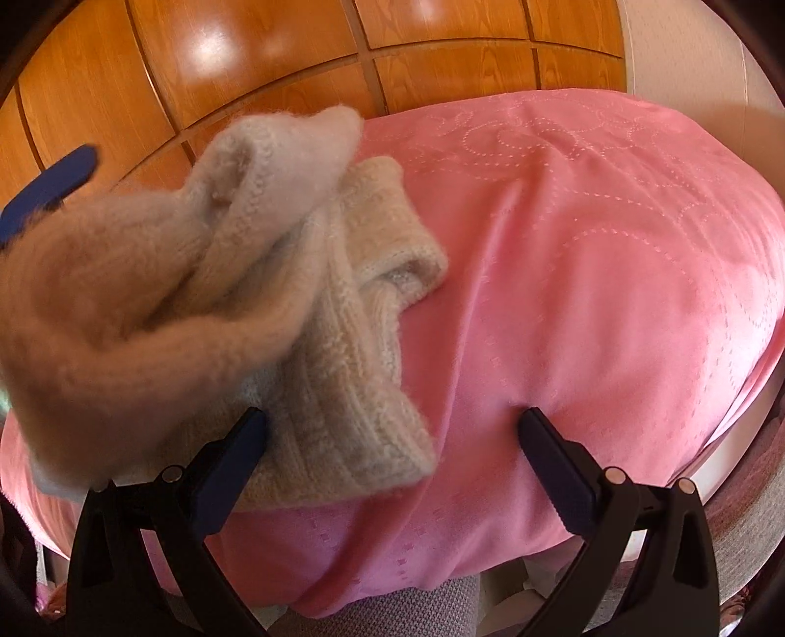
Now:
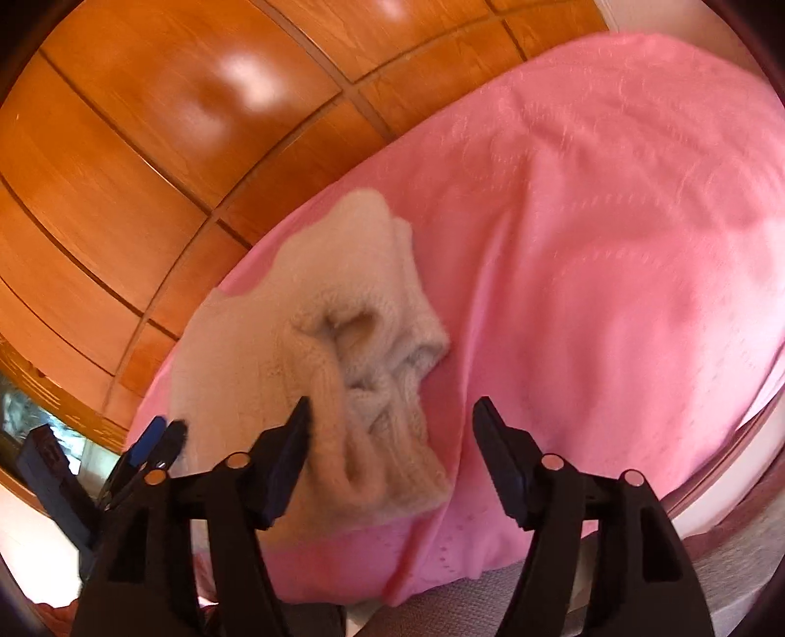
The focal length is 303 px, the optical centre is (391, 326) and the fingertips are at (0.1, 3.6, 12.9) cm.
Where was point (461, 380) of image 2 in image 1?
[462, 313]
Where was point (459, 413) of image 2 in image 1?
[454, 354]
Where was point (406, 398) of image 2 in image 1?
[383, 320]
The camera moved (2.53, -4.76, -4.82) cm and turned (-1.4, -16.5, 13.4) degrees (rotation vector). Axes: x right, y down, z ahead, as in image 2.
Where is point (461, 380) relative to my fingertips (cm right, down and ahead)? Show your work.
In image 1: (462, 313)
Lens distortion: small
Corrected for the turn = (462, 313) rotated by (1.4, 16.5, -13.4) degrees = (556, 275)
Disparity in y = 275 - 380 = -105 px
Pixels from centre = 275 - 326 = -51 px
Depth = (focal length * move down - pixels from centre * move ahead) / disparity = (303 * (-4.76) - (-51) * (-4.82)) / (-105) = (-1442.28 - 245.82) / (-105) = -1688.1 / (-105) = 16.1 cm
Right of the camera = (x - centre x) * depth / focal length = (461 - 391) * 16.1 / 303 = 3.7 cm
Down from the camera = (y - centre y) * depth / focal length = (380 - 326) * 16.1 / 303 = 2.9 cm
Offset = (right, down, depth) - fingertips = (3.7, 2.9, 16.1) - (0.1, 3.6, 12.9) = (3.6, -0.7, 3.2) cm
Would closing now pinch that exact spot? no
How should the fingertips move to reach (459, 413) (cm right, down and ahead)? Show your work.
In image 1: (454, 354)
Lens distortion: small
Corrected for the turn = (454, 354) rotated by (1.4, 16.5, -13.4) degrees = (557, 321)
Disparity in x = 557 - 459 = 98 px
Pixels from centre = 557 - 391 = 166 px
Depth = (focal length * move right - pixels from centre * move ahead) / disparity = (303 * 2.53 - 166 * (-4.82)) / 98 = (766.59 - (-800.12)) / 98 = 1566.71 / 98 = 16.0 cm
Right of the camera: about 3.8 cm
Down from the camera: about 4.8 cm
Offset = (right, down, depth) - fingertips = (3.8, 4.8, 16.0) - (0.1, 3.6, 12.9) = (3.7, 1.2, 3.1) cm
Would closing now pinch that exact spot? no
